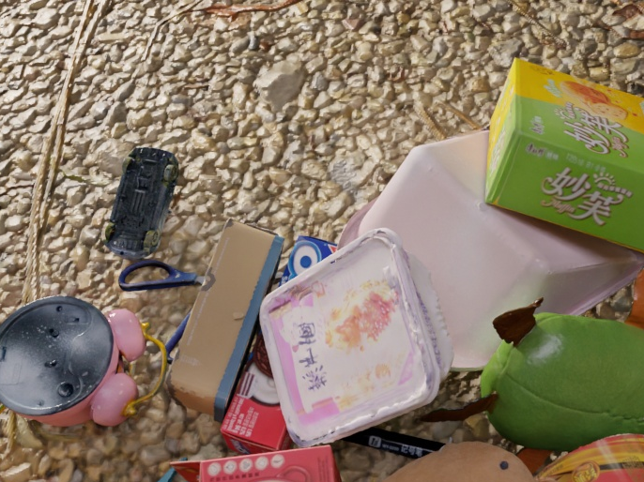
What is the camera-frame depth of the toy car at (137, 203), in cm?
87.1
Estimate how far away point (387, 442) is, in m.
0.756
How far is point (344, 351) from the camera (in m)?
0.660
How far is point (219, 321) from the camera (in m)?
0.744
